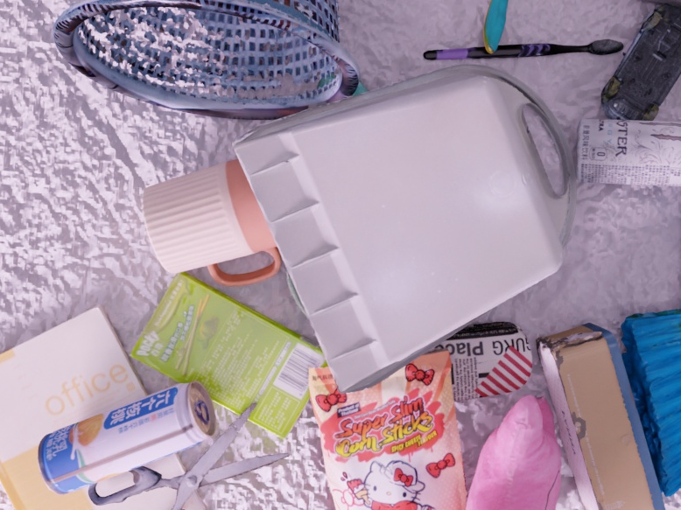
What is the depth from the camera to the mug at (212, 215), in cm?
69.5
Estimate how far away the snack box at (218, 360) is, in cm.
71.2
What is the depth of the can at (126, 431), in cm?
67.3
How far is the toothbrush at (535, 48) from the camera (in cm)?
74.6
